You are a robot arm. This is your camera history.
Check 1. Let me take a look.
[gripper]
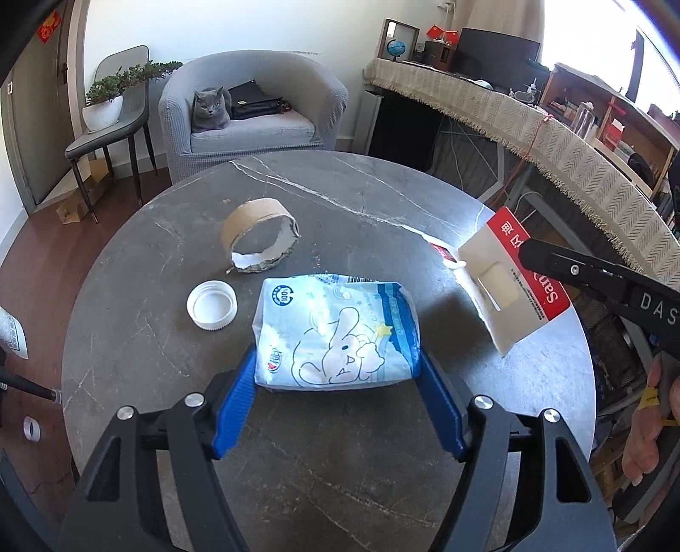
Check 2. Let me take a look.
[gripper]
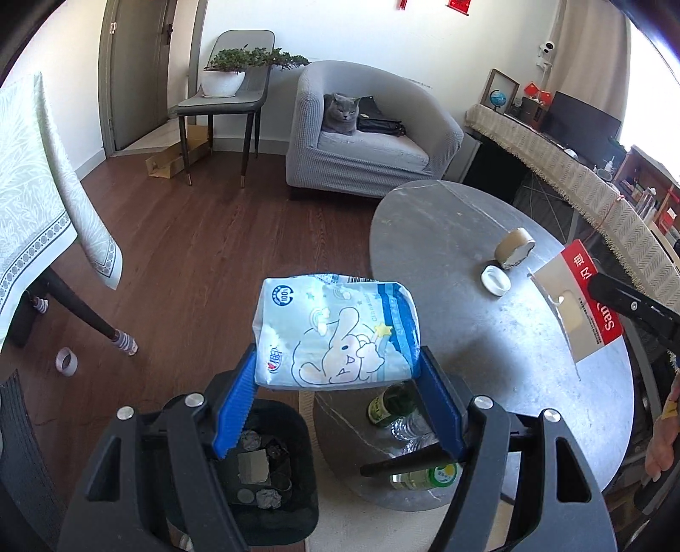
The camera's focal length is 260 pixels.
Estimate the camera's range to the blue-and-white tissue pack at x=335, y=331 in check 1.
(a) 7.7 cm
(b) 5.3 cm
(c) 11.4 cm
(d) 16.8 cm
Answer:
(c) 11.4 cm
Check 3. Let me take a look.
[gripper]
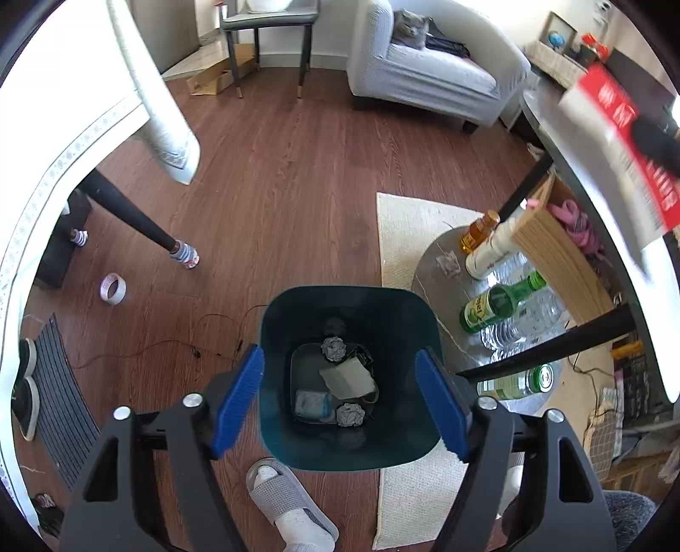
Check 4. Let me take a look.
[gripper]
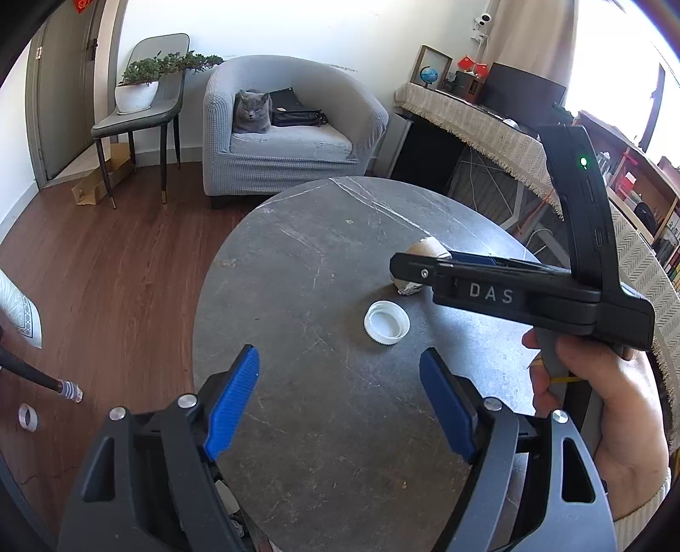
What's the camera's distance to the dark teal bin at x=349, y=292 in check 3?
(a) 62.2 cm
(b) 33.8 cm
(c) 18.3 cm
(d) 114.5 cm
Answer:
(b) 33.8 cm
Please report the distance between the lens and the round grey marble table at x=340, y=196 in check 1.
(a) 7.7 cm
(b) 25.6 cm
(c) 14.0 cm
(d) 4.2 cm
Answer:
(b) 25.6 cm
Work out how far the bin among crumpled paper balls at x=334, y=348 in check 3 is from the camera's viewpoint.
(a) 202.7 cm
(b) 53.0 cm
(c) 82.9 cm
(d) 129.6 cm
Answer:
(b) 53.0 cm
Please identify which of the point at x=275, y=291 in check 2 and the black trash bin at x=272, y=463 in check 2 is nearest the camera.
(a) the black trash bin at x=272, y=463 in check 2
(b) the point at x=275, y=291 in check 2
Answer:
(b) the point at x=275, y=291 in check 2
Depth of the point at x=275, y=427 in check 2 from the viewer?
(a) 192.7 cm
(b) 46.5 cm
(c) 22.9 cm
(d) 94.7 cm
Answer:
(b) 46.5 cm
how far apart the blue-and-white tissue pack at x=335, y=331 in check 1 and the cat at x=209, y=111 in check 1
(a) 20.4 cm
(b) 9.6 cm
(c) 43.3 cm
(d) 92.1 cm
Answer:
(d) 92.1 cm
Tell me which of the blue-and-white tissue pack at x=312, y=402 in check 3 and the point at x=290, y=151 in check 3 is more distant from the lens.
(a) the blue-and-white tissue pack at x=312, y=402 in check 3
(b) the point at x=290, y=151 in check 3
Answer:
(b) the point at x=290, y=151 in check 3
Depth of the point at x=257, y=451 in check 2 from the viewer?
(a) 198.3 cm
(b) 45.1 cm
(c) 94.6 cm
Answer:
(b) 45.1 cm
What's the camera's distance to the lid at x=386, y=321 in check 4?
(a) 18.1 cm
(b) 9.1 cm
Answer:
(a) 18.1 cm
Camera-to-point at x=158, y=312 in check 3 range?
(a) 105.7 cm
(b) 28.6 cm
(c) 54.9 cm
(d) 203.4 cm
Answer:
(c) 54.9 cm
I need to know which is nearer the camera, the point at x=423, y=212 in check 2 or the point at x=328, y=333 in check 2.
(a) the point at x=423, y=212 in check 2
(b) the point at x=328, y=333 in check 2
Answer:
(b) the point at x=328, y=333 in check 2
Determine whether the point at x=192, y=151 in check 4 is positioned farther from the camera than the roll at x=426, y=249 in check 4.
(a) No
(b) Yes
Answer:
(b) Yes
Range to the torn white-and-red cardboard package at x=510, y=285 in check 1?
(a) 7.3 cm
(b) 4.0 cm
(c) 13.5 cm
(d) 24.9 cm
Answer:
(c) 13.5 cm
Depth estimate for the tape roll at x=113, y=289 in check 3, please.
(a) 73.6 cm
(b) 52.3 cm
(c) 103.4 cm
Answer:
(b) 52.3 cm
